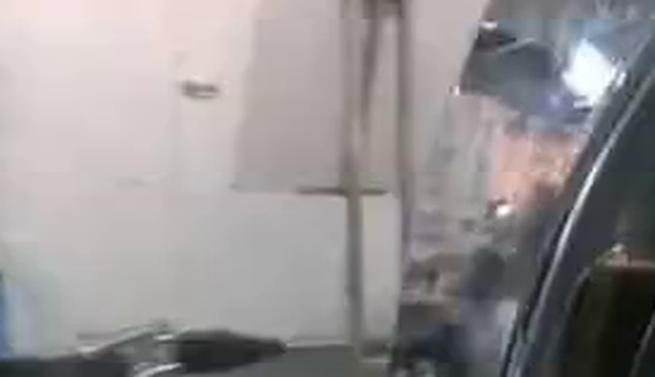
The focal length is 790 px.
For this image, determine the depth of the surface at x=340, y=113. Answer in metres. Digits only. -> 1.521
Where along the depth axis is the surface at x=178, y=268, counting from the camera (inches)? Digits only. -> 150.0
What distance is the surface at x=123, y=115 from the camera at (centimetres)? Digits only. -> 383.6
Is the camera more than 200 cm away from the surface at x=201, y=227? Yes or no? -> Yes
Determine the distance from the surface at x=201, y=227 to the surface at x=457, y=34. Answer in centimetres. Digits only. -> 246.9
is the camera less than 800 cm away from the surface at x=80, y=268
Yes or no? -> Yes
